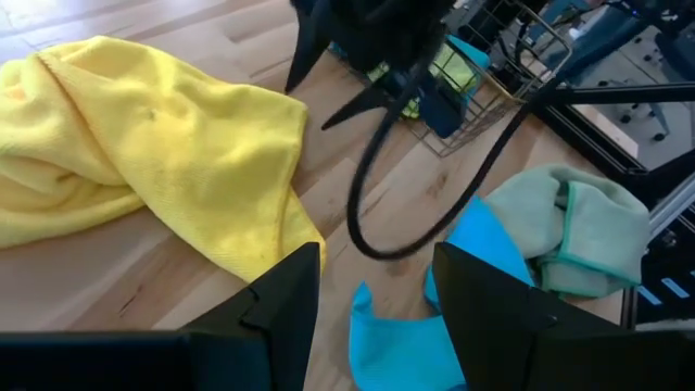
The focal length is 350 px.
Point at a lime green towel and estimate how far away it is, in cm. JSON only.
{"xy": [572, 217], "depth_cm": 37.0}
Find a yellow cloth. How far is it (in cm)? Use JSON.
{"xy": [131, 134], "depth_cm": 25.6}
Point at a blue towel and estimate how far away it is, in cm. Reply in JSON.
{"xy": [404, 360], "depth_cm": 25.3}
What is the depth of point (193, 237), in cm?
25.7
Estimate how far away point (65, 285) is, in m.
0.220
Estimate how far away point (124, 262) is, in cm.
23.9
